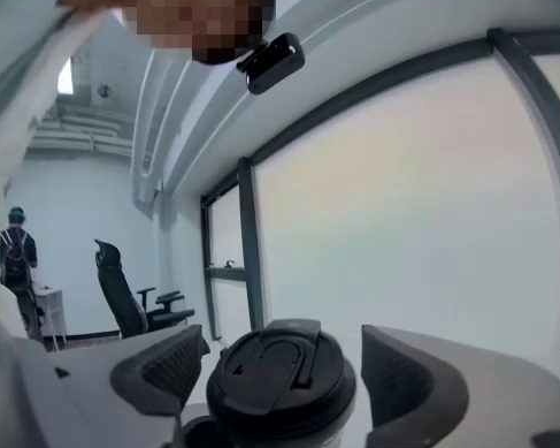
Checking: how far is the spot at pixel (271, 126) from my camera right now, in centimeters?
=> Somewhere near 106 cm.
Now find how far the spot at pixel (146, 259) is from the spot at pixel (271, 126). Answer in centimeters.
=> About 231 cm apart.
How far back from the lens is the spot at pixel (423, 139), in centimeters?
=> 57 cm from the camera.
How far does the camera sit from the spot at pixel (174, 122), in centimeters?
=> 111 cm.
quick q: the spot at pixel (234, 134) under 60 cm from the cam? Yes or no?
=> no
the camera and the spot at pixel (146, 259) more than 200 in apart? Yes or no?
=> no
